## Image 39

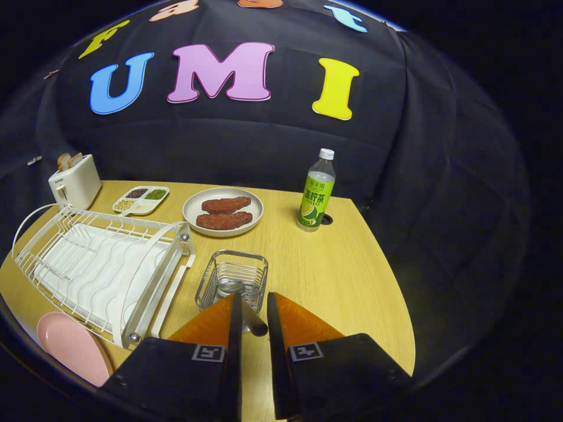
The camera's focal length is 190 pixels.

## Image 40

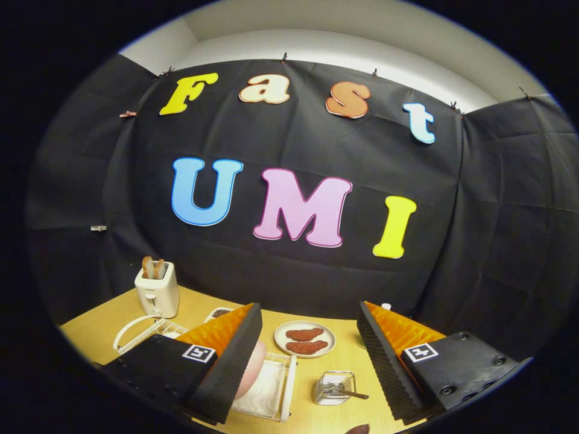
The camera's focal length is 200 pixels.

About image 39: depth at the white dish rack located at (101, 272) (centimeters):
22
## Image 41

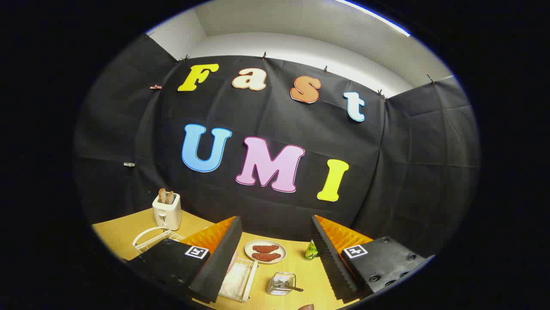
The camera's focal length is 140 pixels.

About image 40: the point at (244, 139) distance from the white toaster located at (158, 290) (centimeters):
72
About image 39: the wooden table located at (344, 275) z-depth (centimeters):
35
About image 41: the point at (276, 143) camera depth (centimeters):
81
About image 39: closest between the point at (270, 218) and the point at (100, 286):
point at (100, 286)
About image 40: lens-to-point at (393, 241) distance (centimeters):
76
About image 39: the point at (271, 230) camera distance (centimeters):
45
